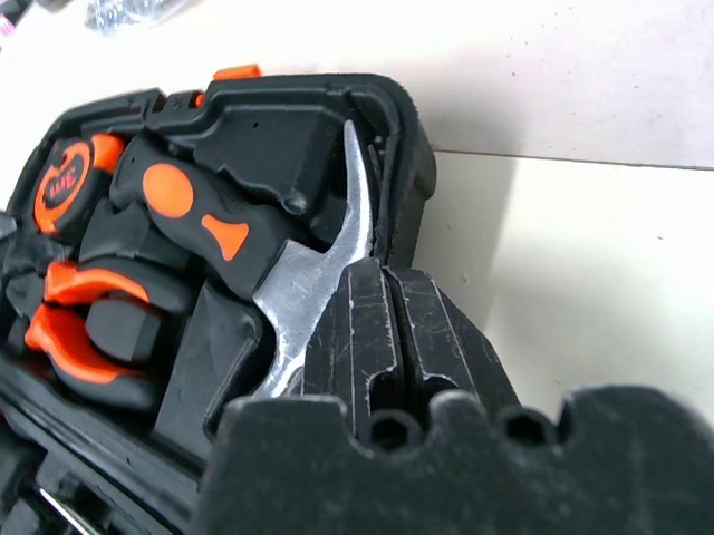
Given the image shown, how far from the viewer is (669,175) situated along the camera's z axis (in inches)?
4.84

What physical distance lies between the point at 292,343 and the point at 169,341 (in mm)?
72

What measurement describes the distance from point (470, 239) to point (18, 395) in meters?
0.185

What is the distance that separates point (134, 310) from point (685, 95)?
7.86 inches

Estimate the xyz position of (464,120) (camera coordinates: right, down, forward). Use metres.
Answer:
(0.041, -0.053, 0.161)

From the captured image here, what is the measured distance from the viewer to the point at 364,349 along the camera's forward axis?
6.4 centimetres

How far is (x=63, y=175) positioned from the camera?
22.6 cm

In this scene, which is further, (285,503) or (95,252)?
(95,252)

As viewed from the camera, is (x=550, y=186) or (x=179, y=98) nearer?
(x=550, y=186)

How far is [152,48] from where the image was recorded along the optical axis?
32.1 cm

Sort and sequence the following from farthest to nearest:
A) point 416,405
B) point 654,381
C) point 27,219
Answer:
1. point 27,219
2. point 654,381
3. point 416,405

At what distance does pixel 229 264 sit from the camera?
14.6 centimetres

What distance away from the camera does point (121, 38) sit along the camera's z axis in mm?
359

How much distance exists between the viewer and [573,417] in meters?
0.047

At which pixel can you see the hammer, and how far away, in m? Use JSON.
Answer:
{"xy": [307, 280], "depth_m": 0.122}

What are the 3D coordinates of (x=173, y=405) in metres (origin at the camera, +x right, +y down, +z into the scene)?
(-0.059, 0.046, 0.144)

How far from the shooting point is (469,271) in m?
0.138

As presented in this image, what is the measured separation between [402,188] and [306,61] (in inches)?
5.61
